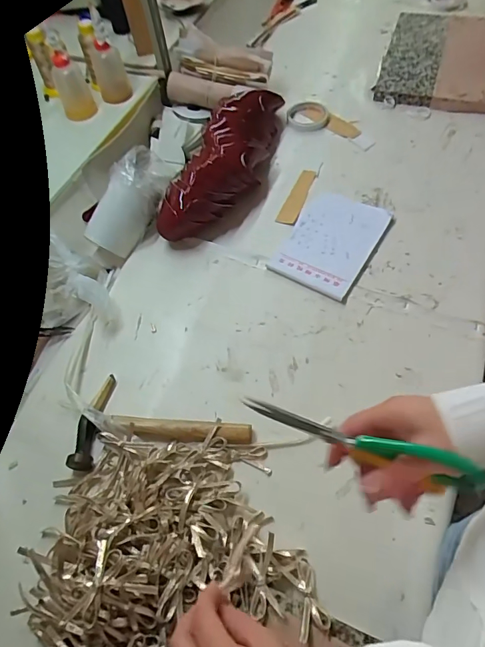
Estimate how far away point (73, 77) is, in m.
0.85
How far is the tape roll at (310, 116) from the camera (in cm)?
95.9
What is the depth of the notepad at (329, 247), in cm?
76.3
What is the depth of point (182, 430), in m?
0.58
